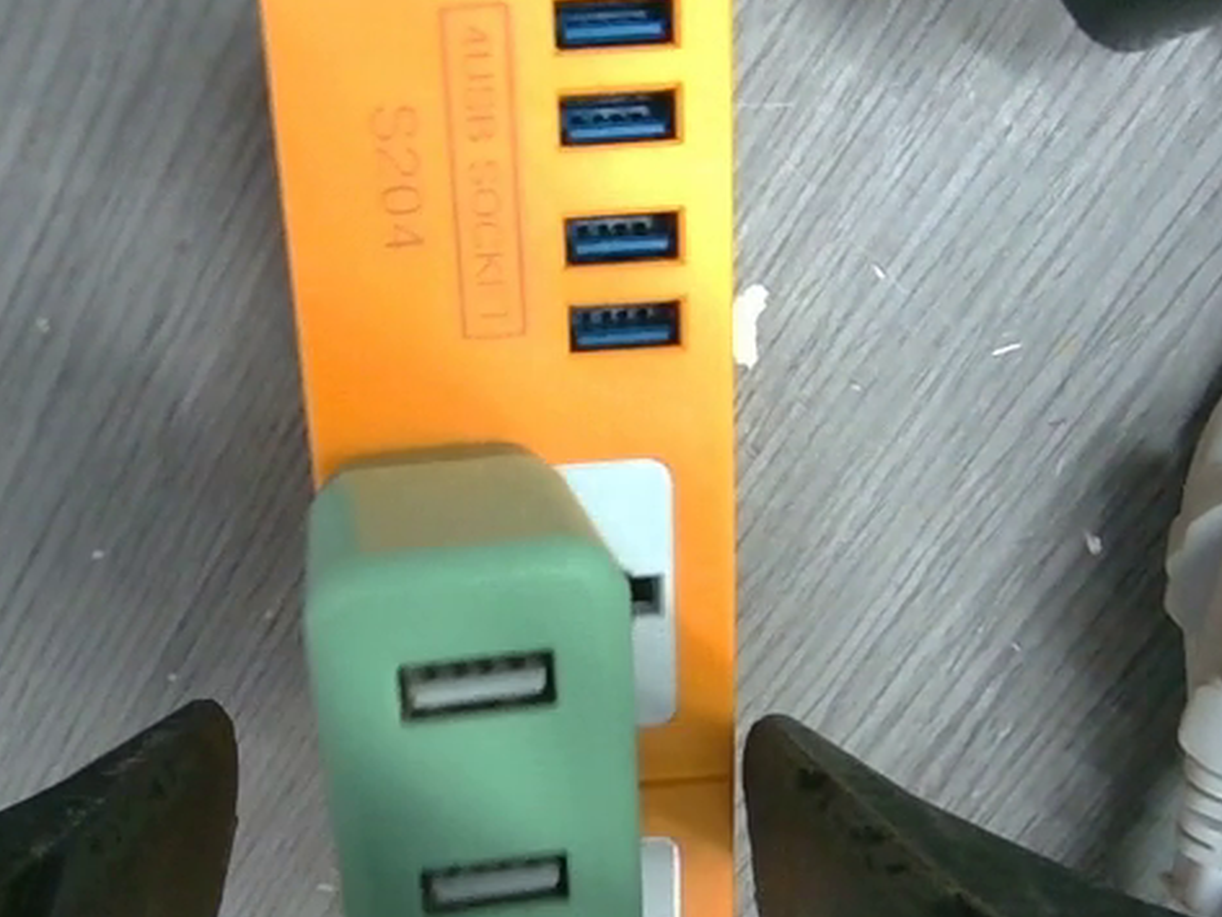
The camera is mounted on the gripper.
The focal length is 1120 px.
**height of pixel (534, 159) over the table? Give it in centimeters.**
About 3.1 centimetres.

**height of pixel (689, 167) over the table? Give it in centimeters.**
About 3.0 centimetres.

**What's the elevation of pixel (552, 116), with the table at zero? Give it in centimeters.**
About 3.1 centimetres.

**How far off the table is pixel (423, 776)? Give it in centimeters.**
About 7.7 centimetres.

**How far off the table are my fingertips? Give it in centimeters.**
About 2.1 centimetres.

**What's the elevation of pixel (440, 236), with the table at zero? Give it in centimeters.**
About 3.1 centimetres.

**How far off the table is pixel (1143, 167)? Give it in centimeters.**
About 0.0 centimetres.

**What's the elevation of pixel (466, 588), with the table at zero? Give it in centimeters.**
About 7.6 centimetres.

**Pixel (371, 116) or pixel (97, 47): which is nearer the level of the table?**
Pixel (97, 47).

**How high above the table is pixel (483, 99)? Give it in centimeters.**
About 3.1 centimetres.

